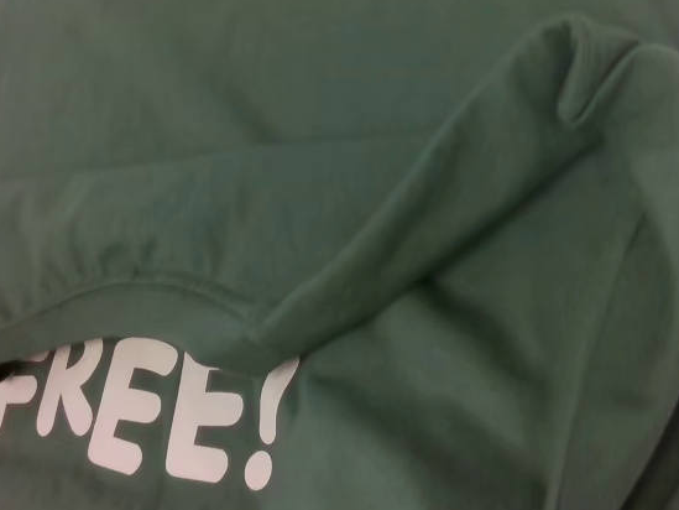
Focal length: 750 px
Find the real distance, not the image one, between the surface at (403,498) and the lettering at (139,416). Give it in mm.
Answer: 133 mm.
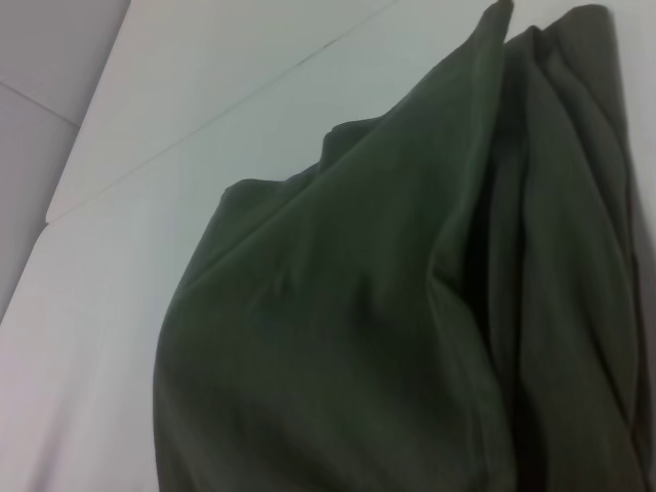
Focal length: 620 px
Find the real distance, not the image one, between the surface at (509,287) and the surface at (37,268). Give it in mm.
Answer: 752 mm.
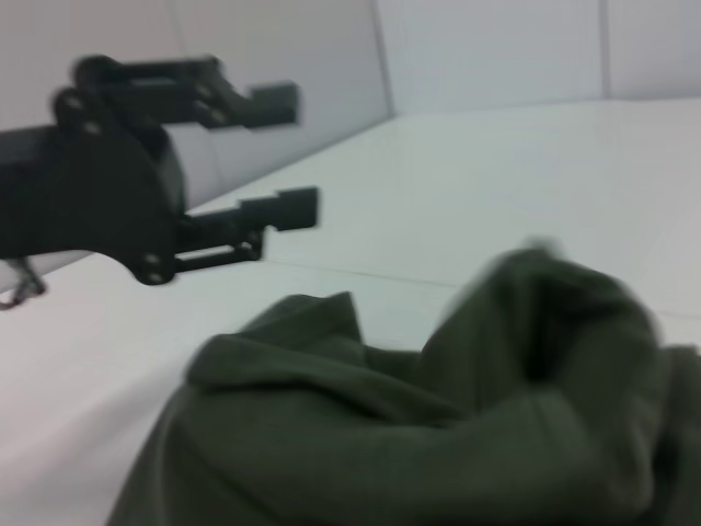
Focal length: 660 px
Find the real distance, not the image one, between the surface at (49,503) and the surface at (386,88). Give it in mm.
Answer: 1003 mm.
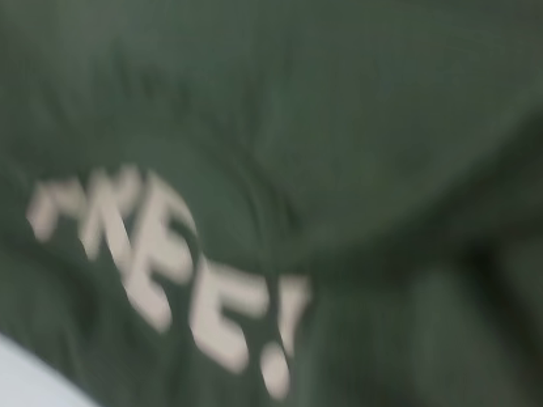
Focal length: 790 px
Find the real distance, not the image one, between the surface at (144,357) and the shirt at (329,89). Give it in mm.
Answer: 138 mm.
